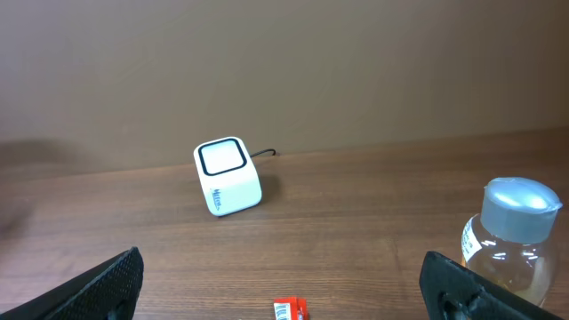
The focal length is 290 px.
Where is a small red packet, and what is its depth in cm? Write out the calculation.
Location: (295, 302)
Edge pixels: (274, 308), (307, 308)
Size in pixels = 307 - 274 = 33 px
Actual size ~ 3.3 cm
Depth = focal length * actual size / size in pixels = 290 * 3.3 / 33 = 29.0 cm
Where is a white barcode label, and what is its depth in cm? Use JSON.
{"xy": [471, 244], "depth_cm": 20.7}
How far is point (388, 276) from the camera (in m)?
0.309
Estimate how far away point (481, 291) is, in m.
0.067
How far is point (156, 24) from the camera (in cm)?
55.0
